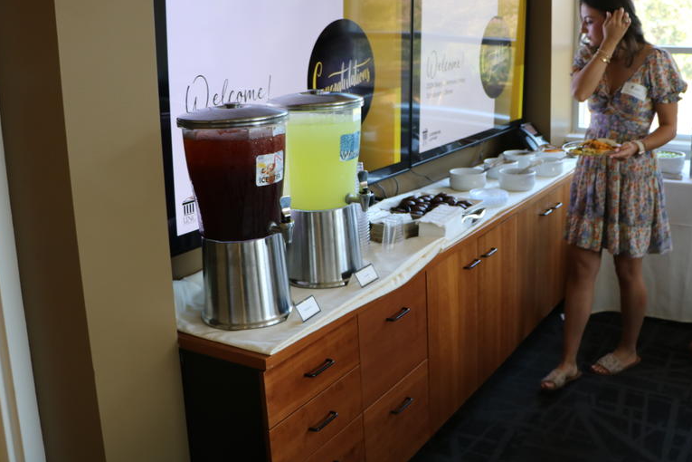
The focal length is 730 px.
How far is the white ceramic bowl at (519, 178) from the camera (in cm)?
292.2
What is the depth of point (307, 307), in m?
1.667
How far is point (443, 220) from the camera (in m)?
2.248
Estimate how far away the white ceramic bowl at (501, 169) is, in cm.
318.8
